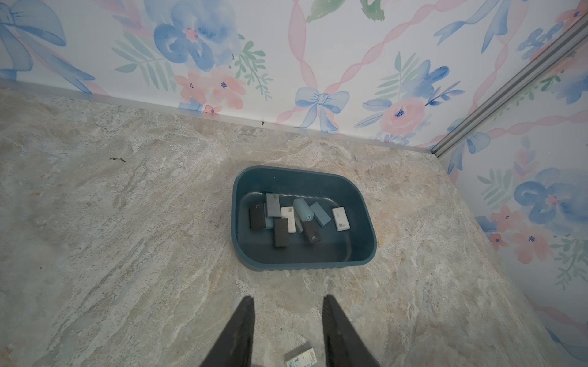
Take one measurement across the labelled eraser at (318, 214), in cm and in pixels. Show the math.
Actual size ≈ 4.4 cm
Opposite edges: (311, 205), (326, 223)
Size in the image = √((326 - 311)² + (223 - 205)²) = 23 px
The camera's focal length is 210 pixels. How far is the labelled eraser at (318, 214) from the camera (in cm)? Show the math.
Distance = focal length · actual size / size in the image = 210 · 4.4 / 23 = 40.2 cm
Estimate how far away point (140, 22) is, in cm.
35.2
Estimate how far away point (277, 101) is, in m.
0.508
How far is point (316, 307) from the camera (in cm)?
33.0
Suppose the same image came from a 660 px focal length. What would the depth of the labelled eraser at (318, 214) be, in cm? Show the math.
Distance = focal length · actual size / size in the image = 660 · 4.4 / 23 = 126.3 cm
